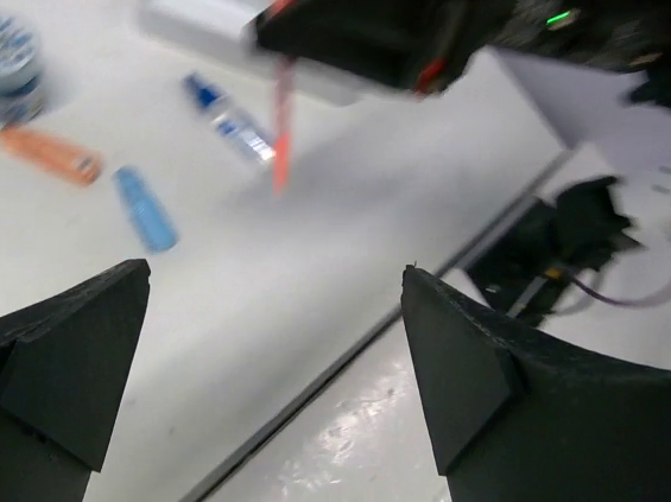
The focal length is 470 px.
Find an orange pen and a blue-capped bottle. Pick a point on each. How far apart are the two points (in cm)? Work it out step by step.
Orange pen: at (73, 163), depth ≈ 40.5 cm
Blue-capped bottle: at (232, 121), depth ≈ 47.2 cm
Difference across the image ≈ 14.0 cm
Depth difference = 47.2 − 40.5 = 6.7 cm
Distance = √(difference across the image² + depth difference²) = √(14.0² + 6.7²) = 15.5 cm
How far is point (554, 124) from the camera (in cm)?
75.9
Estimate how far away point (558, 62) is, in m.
0.24
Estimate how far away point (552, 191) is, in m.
0.66
